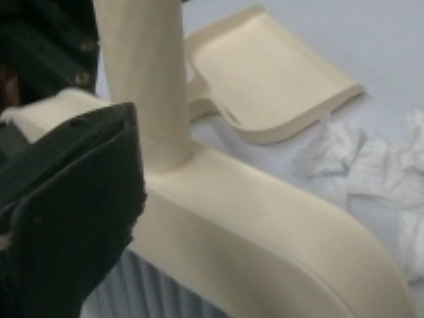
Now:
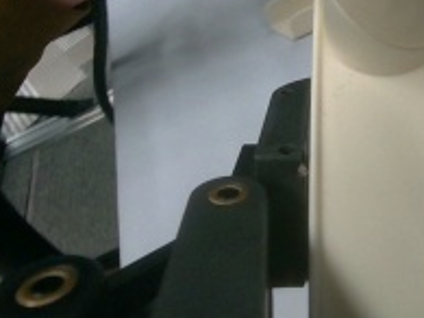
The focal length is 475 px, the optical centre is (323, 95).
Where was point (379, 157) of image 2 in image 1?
[161, 239]
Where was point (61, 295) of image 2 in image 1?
on the gripper
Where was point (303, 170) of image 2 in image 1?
moved
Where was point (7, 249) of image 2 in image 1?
out of view
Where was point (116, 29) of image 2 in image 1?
out of view
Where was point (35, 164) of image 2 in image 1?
out of view
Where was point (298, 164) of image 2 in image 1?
moved
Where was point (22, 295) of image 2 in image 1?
on the gripper
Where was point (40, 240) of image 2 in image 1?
out of view
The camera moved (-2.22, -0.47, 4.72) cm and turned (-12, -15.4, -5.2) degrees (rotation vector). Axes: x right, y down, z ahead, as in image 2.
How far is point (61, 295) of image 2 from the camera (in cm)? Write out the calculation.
Same point in image 1: it moves with the camera, so can't triangulate
Depth by eye ≈ 5.6 cm
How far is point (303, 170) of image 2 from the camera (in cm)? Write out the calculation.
Same point in image 1: it moved, so can't triangulate
Depth by eye ≈ 8.1 cm
